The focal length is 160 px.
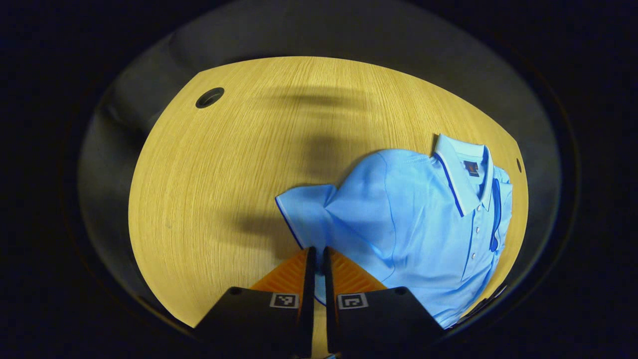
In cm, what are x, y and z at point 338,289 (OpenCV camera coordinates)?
(1.1, 7.1, 7.5)

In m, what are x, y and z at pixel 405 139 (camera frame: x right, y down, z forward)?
(0.107, -0.062, 0.169)

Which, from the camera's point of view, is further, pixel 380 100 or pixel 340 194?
pixel 380 100

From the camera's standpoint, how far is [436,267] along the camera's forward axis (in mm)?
127

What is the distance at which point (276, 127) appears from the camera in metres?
0.16

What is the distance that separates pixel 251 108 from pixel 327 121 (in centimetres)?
10.0

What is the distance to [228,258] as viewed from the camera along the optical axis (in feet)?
0.42

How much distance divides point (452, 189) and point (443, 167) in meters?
0.03

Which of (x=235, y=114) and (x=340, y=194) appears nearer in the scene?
(x=340, y=194)

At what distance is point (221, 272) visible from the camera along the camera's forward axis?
12.4cm

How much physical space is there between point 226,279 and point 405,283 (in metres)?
0.20

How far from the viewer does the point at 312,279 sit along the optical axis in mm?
87

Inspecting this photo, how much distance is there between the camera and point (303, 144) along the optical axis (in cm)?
16.1

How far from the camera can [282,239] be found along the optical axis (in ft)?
0.46

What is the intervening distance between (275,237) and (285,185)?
57 millimetres

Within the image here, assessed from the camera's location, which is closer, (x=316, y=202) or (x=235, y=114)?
(x=316, y=202)

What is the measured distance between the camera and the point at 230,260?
129 millimetres

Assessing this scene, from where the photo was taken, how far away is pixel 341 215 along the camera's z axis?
0.462ft

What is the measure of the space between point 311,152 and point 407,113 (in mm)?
154

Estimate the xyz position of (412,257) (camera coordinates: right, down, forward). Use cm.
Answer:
(10.0, 8.8, 13.1)

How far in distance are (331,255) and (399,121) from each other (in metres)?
0.20
